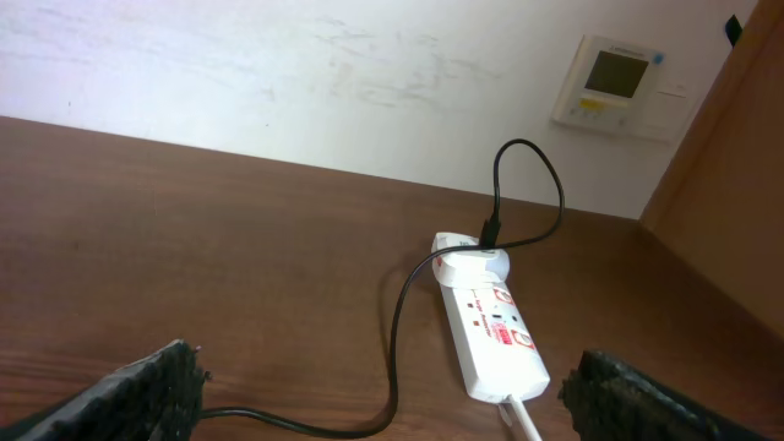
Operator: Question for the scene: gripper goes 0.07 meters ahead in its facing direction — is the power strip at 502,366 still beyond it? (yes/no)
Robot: yes
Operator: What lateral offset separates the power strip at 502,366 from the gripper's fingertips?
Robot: About 8.6 centimeters to the right.
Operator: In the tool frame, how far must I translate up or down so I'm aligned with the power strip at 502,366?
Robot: It's 15.7 centimeters down in the gripper's frame.
